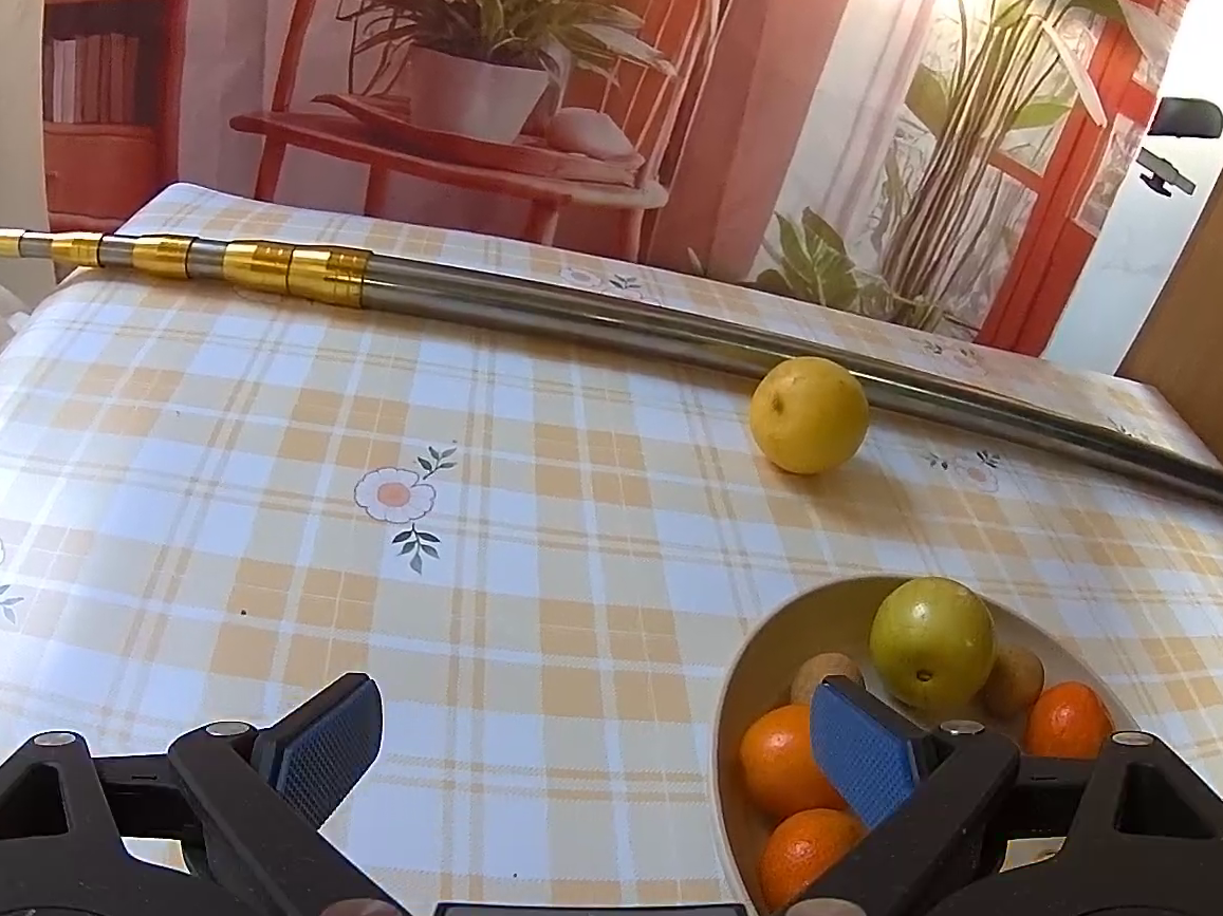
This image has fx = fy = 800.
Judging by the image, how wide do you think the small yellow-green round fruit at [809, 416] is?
5.6 centimeters
